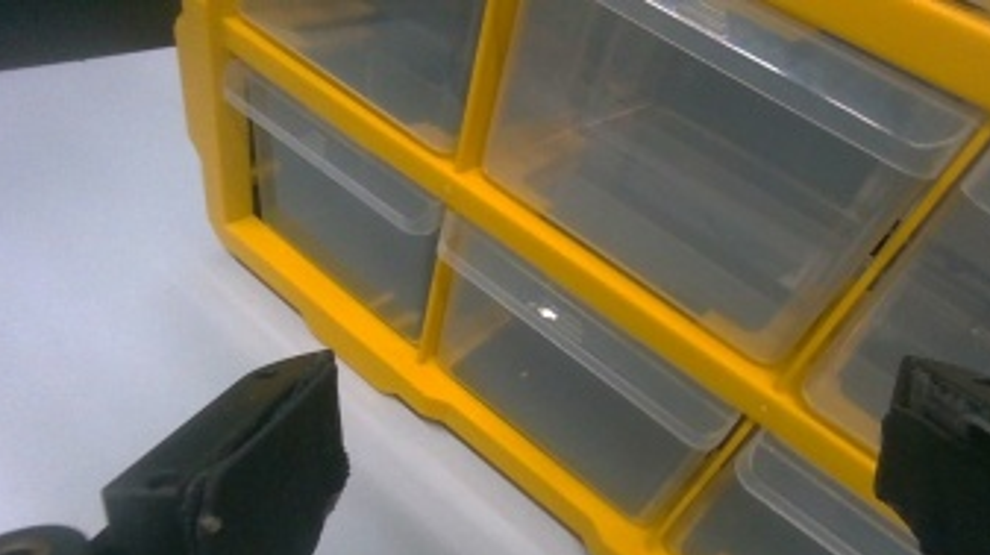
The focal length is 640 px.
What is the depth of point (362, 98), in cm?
22.2
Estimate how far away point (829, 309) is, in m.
0.16
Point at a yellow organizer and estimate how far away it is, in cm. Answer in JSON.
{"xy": [336, 86], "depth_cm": 22.6}
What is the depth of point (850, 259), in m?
0.15
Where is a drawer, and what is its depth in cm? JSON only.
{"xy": [594, 400], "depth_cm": 22.9}
